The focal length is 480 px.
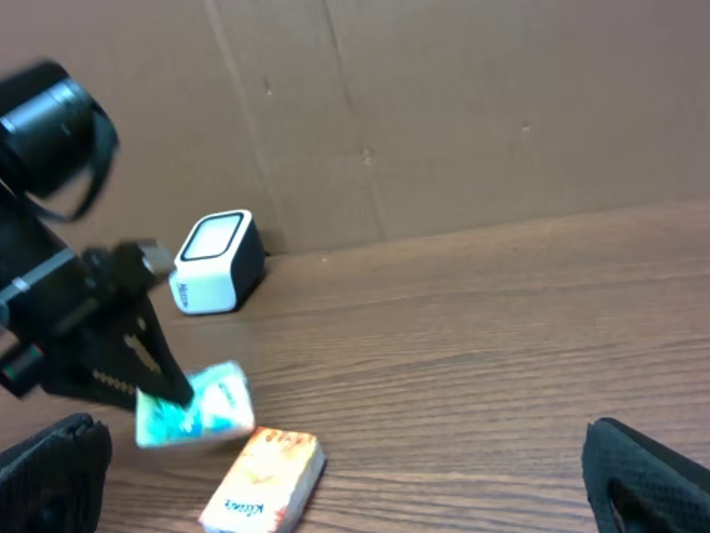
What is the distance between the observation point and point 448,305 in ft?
1.553

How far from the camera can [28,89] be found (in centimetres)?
27.0

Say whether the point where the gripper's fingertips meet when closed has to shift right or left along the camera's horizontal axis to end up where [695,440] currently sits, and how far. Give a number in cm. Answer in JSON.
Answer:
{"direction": "right", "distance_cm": 20.0}

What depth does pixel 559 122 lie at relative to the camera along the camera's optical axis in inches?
21.33

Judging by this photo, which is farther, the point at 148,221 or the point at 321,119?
the point at 148,221

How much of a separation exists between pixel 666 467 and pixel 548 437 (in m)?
0.261

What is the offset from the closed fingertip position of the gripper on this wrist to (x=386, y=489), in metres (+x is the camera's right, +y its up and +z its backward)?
(0.020, -0.107, -0.209)

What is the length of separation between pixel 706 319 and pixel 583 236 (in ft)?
0.596

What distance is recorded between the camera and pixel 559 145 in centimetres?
55.4

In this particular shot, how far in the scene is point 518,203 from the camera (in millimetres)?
596

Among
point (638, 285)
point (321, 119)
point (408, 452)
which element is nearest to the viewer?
point (408, 452)

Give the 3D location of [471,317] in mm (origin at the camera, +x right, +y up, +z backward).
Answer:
(108, -48, -448)

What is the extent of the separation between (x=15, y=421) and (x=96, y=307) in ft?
1.056

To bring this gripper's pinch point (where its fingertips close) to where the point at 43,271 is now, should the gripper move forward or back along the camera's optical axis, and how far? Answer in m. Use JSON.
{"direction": "forward", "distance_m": 0.169}

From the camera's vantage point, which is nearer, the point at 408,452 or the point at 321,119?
the point at 408,452

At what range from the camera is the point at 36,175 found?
27.2 centimetres

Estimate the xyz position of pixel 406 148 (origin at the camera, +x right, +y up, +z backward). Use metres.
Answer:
(0.064, 0.146, -0.596)

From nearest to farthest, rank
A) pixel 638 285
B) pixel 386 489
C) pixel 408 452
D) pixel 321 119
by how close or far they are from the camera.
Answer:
pixel 386 489, pixel 408 452, pixel 638 285, pixel 321 119

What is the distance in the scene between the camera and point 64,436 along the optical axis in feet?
0.266

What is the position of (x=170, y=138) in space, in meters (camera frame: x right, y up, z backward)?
(-0.257, 0.179, -0.667)

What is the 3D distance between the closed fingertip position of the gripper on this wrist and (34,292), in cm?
24.1

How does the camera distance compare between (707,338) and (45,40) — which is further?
(45,40)

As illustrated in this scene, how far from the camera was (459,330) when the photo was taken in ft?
1.424

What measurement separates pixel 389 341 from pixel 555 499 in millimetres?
206

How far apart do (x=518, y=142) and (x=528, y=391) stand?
0.327 meters

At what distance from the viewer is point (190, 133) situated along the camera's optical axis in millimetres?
656

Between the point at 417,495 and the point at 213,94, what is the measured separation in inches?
21.16
